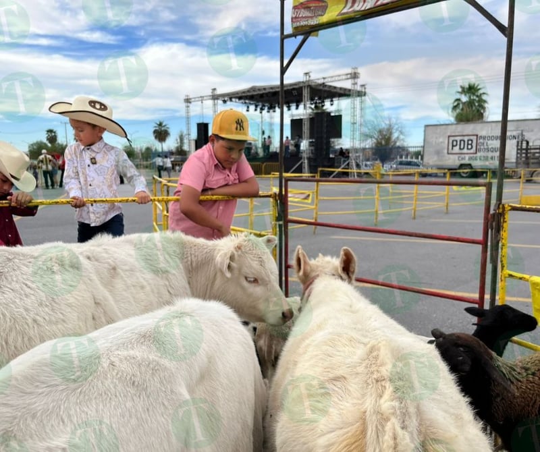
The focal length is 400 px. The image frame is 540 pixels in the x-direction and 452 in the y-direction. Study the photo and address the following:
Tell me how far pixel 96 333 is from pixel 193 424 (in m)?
0.55

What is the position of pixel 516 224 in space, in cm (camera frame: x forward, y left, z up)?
(1205, -738, 5)

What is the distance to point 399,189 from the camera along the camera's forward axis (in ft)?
74.1

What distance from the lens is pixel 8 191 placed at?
3084 mm

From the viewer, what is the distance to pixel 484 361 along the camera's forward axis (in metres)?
2.36

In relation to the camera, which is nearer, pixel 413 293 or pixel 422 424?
pixel 422 424

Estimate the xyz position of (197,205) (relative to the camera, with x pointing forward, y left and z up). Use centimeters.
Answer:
(339, 61, 17)

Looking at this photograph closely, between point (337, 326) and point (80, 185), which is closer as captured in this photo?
point (337, 326)

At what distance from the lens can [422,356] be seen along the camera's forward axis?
5.38ft

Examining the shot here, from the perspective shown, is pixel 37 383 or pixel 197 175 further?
pixel 197 175

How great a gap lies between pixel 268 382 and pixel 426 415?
1681 millimetres

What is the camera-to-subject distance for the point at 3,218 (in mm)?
3098

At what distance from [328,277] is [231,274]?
2.36 feet

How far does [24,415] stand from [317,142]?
29.5m

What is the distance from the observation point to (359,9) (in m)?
3.59

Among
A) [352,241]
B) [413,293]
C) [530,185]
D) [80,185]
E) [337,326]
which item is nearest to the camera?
[337,326]

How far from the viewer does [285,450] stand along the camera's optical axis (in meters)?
1.47

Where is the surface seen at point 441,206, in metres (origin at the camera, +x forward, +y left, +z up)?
(16.14, -6.85, 0.77)

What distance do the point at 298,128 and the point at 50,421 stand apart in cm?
3480

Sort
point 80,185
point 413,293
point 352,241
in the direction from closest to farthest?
point 80,185 < point 413,293 < point 352,241

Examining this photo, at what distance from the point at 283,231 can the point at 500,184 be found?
2.33 metres

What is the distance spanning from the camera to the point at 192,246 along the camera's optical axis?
10.2ft

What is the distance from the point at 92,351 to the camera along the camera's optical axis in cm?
146
